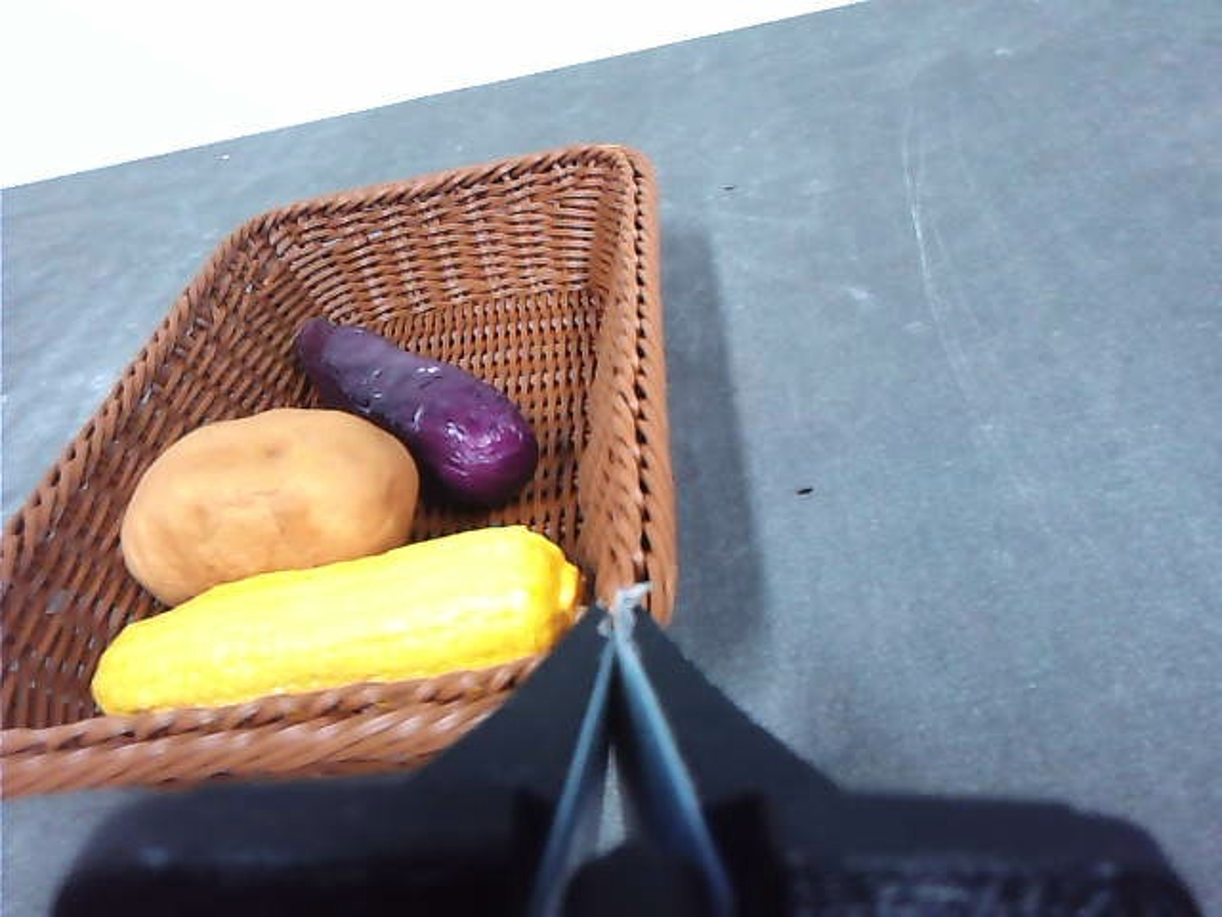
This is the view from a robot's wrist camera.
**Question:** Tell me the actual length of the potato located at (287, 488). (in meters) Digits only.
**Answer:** 0.083

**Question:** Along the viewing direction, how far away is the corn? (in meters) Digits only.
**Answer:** 0.213

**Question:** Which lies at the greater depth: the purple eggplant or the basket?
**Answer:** basket

